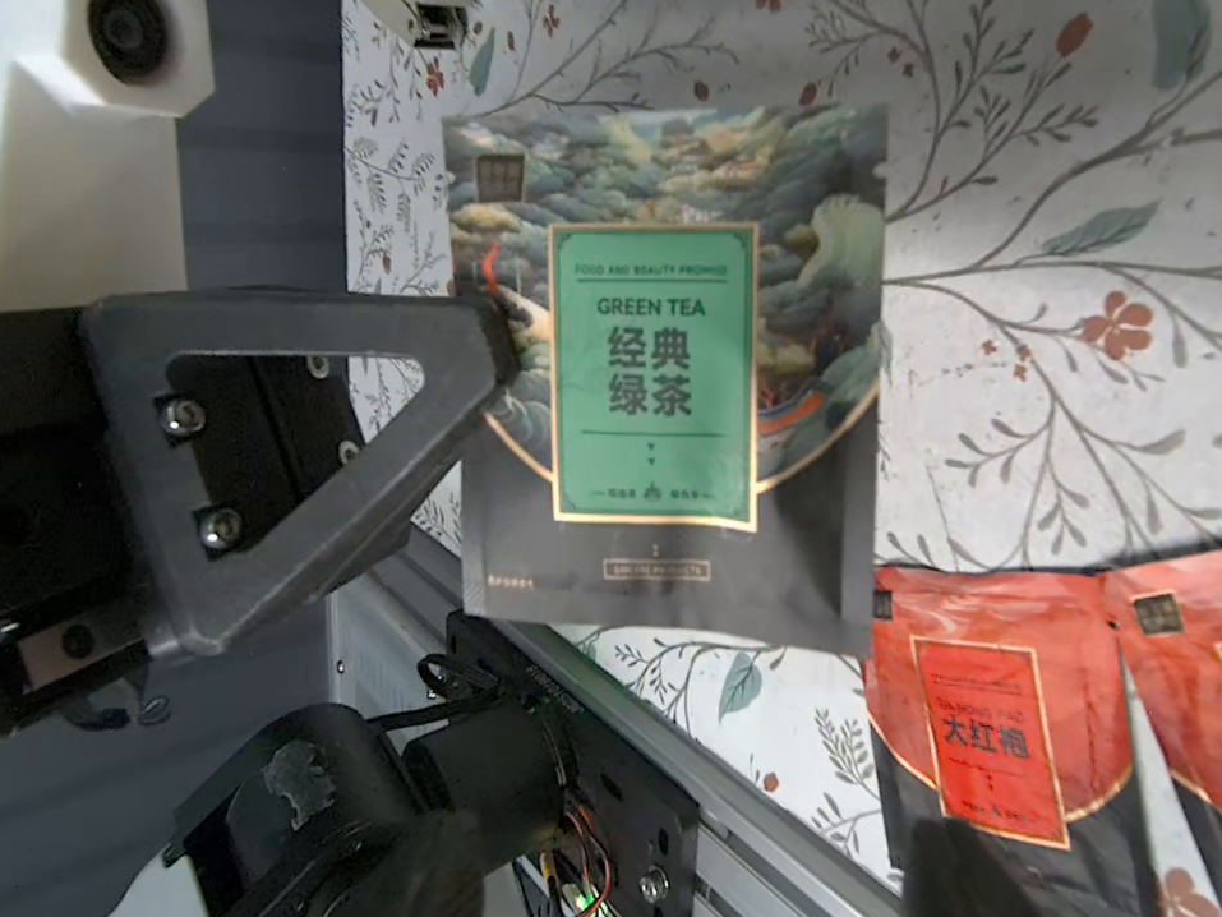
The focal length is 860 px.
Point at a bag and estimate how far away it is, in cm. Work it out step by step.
Position in the image: (673, 242)
Edge pixels: (665, 113), (665, 625)
Size in the image = 625 - 113 = 512 px
True size: about 8.5 cm
Depth = focal length * true size / size in the image = 860 * 8.5 / 512 = 14.3 cm
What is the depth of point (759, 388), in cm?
14.4
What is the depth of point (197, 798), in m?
0.34
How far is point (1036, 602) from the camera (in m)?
0.23
